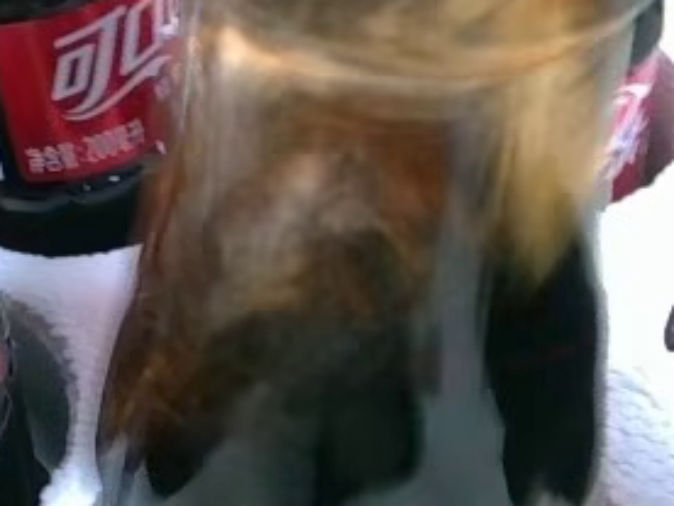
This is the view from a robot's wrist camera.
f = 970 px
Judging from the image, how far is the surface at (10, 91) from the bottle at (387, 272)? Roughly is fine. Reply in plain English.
Between the surface at (10, 91) and the bottle at (387, 272), the distance is 10 centimetres.
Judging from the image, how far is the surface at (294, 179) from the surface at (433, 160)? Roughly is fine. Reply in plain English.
Between the surface at (294, 179) and the surface at (433, 160), the distance is 1 centimetre.
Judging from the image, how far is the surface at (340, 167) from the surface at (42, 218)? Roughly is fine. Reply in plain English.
Between the surface at (340, 167) and the surface at (42, 218), the distance is 10 centimetres.
